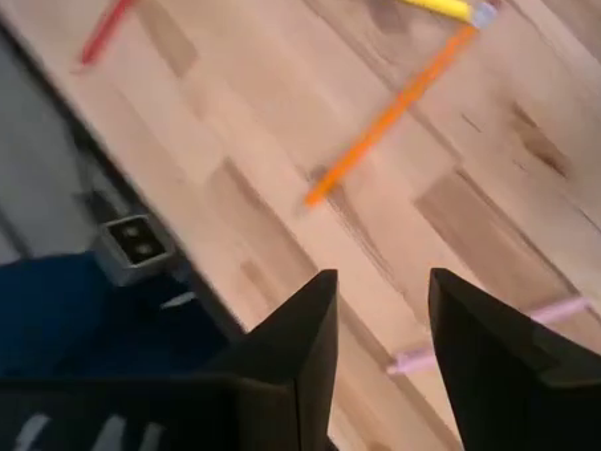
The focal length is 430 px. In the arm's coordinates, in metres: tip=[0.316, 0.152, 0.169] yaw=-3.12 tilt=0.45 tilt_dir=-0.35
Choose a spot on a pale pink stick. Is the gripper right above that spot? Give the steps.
Pale pink stick: at (414, 360)
Where the gripper would land: (484, 191)
Error right in the picture ≈ -0.040 m
Error up in the picture ≈ -0.126 m
Picture right, in the arm's axes = (cos(yaw), sin(yaw)) = (cos(-3.12), sin(-3.12)) = (-1.000, -0.022)
Picture up, in the arm's axes = (-sin(yaw), cos(yaw)) = (0.022, -1.000)
Move = error right × picture right + error up × picture up = -0.040 × (-1.000, -0.022) + (-0.126) × (0.022, -1.000) = (0.037, 0.127) m
Goal = tip + move = (0.316, 0.152) + (0.037, 0.127) = (0.353, 0.279) m
Length of the move = √(0.037² + 0.127²) = 0.132 m
Lined up (within 0.02 m)? 0.132 ≥ 0.02, so no
